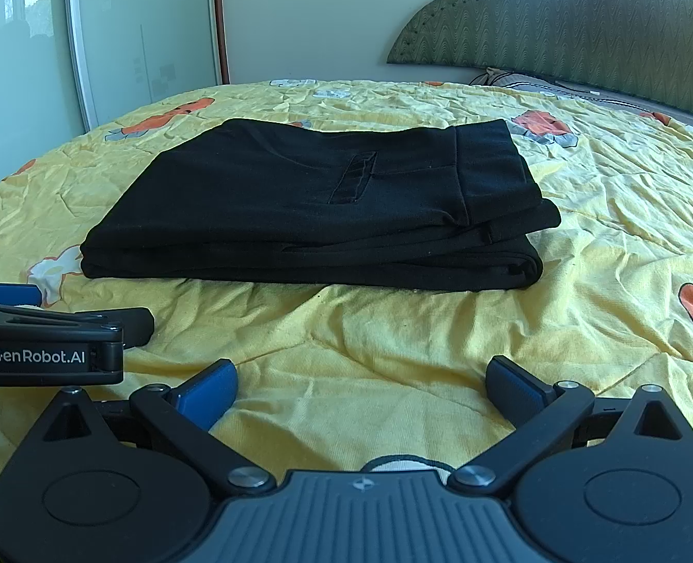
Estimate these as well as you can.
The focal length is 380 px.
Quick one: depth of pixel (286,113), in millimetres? 492 millimetres
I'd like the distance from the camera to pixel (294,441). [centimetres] 11.7 centimetres
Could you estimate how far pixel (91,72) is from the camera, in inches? 32.7 inches
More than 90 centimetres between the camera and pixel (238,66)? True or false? True
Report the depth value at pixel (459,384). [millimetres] 139 millimetres
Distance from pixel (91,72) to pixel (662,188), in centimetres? 131.1 centimetres
